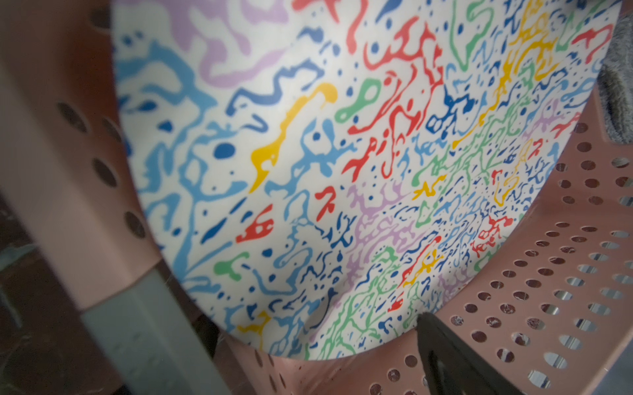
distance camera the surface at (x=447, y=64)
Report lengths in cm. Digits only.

8.9

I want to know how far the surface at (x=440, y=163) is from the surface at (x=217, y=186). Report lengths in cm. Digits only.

10.7

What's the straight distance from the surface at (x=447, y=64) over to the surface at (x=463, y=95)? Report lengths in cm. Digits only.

2.1

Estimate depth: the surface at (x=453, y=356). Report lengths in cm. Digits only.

6.9

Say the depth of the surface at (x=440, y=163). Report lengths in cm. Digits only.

11.5

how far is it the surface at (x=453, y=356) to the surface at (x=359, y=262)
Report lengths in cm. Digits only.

5.1

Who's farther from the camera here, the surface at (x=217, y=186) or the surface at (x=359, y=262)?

surface at (x=359, y=262)

